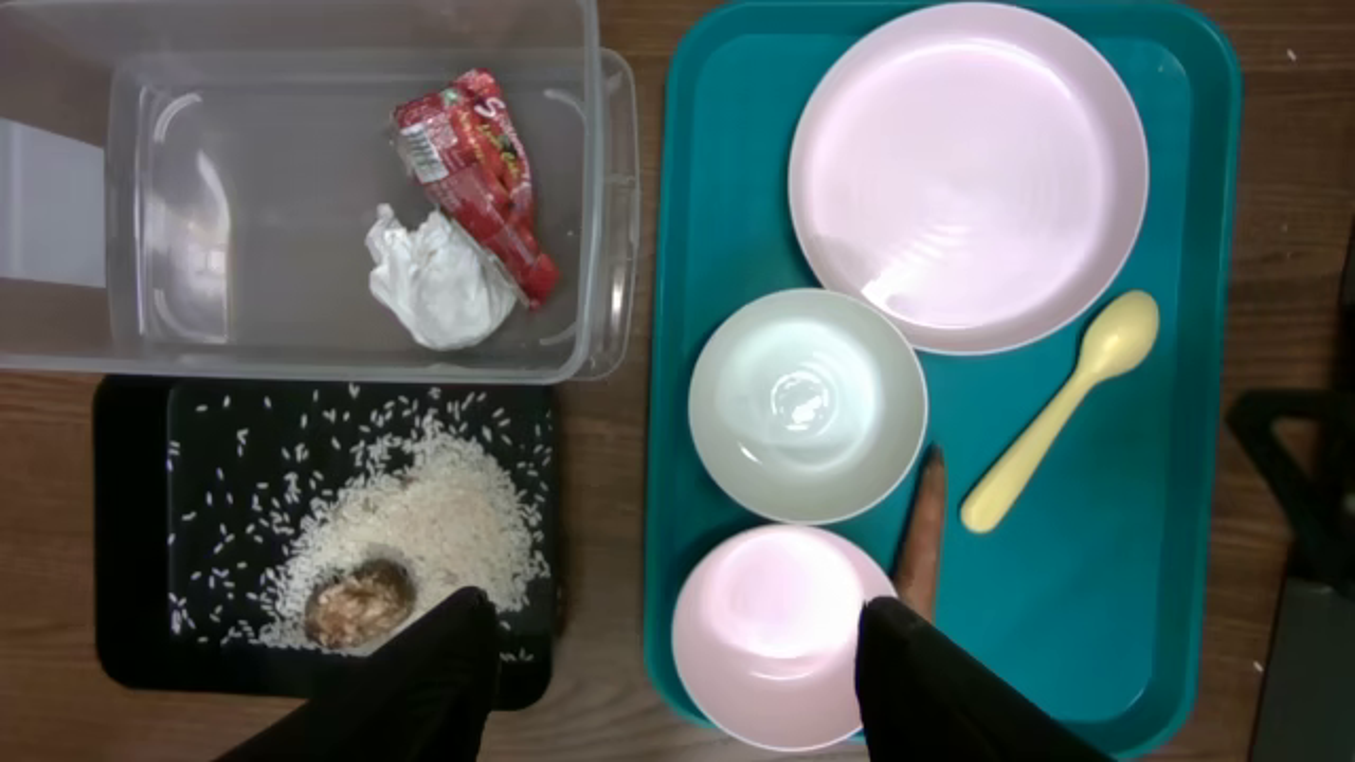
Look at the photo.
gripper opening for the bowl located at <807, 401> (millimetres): 119
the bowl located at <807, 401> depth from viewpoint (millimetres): 383
